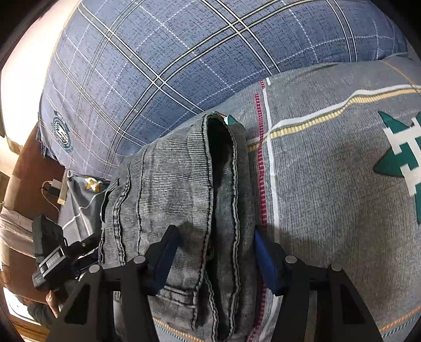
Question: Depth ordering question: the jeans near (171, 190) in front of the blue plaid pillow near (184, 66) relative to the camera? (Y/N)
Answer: Y

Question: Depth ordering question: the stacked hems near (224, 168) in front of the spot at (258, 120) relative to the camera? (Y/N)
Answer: Y

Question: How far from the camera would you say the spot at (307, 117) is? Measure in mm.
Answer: 122 mm from the camera.

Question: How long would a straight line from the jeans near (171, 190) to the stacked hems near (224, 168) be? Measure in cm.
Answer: Around 4.3 cm.

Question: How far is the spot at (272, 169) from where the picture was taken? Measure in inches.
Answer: The camera is 4.8 in from the spot at (272, 169).

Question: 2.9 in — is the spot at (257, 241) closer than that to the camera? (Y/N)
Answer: N

